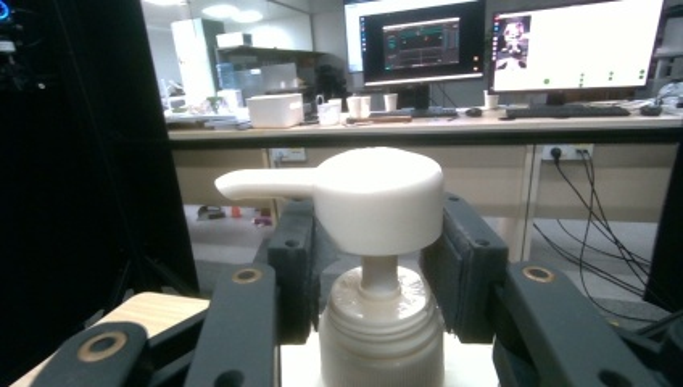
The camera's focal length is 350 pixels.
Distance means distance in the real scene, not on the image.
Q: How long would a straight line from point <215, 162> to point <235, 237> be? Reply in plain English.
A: Straight line: 61 centimeters.
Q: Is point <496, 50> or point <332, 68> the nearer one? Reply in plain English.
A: Pretty sure it's point <496, 50>.
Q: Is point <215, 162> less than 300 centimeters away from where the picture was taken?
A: yes
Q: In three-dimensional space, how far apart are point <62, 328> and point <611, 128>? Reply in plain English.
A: Somewhere around 190 centimeters.
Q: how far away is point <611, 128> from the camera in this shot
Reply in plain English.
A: Its depth is about 92 centimeters.
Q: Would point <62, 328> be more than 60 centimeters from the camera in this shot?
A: yes
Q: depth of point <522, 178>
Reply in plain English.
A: 148 centimeters.
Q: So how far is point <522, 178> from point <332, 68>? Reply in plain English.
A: Best guess: 284 centimeters.
